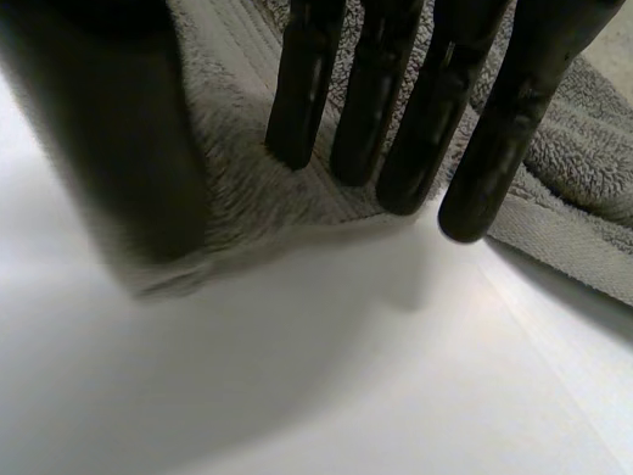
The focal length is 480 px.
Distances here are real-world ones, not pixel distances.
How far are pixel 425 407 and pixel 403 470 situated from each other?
0.02 metres

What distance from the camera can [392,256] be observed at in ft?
0.53

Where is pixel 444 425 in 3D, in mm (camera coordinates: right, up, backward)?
(36, -52, -133)

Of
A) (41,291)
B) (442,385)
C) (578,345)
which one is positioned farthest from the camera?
(578,345)

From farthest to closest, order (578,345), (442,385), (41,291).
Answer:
(578,345), (442,385), (41,291)

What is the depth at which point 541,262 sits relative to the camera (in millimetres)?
196

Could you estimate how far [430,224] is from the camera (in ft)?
0.59

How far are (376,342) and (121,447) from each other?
0.07 metres

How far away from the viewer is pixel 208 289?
127 millimetres

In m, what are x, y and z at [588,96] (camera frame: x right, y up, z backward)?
(0.143, 0.074, -0.251)

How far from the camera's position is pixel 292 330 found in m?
0.13

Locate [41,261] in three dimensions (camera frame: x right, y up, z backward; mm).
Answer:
(-66, -6, -114)

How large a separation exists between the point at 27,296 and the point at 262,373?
0.06m

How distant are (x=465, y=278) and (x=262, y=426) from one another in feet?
0.30

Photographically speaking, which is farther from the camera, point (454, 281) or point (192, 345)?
point (454, 281)

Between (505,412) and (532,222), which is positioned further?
(532,222)

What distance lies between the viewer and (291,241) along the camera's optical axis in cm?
14.6

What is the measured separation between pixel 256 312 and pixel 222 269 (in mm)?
15

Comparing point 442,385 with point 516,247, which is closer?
point 442,385

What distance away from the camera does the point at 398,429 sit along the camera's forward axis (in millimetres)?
126

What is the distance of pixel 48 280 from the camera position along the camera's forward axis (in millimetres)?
112

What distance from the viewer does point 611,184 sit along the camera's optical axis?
203 mm

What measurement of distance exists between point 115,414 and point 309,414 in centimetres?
4.5
